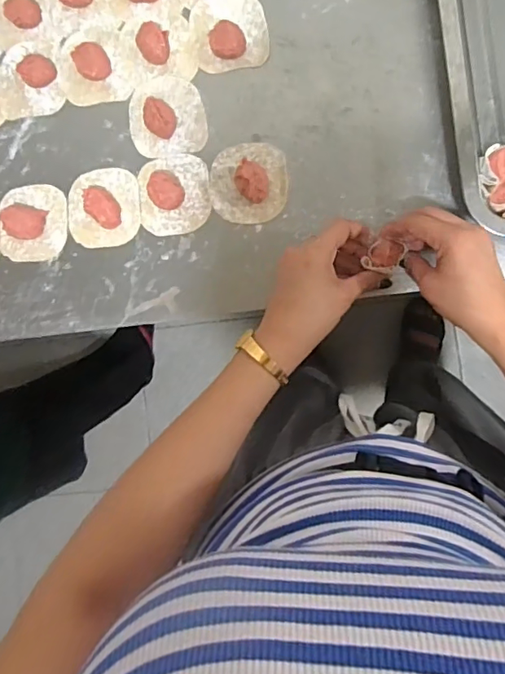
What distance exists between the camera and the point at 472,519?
30.5 cm

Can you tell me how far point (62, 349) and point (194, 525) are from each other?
1.10 metres

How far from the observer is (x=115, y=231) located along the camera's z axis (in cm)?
51.7

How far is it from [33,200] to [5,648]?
0.39 m

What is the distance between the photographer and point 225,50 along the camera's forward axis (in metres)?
0.45

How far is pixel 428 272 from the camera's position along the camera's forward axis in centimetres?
40.1

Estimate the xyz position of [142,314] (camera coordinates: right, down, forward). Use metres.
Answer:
(-0.109, -0.029, 0.528)

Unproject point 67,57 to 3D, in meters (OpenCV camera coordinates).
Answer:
(-0.193, -0.293, 0.503)

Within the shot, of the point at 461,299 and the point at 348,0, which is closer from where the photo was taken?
the point at 461,299

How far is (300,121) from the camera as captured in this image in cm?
47.1

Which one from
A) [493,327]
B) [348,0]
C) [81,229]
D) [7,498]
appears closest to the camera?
[493,327]

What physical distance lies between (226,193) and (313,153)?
9.3cm

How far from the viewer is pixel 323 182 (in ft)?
1.55

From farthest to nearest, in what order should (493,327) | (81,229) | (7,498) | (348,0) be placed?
(7,498) > (81,229) > (348,0) > (493,327)

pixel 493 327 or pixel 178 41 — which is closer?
pixel 493 327

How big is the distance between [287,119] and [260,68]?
5.8 cm

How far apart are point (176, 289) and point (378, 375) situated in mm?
963

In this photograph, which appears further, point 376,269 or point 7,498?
point 7,498

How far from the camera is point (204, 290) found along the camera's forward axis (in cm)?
51.2

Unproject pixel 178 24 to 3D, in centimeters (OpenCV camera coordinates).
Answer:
(-7.5, -31.6, 47.6)

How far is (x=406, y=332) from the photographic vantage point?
1.24 metres

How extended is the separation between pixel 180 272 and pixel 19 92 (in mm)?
258

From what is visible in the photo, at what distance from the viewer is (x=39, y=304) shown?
546 mm
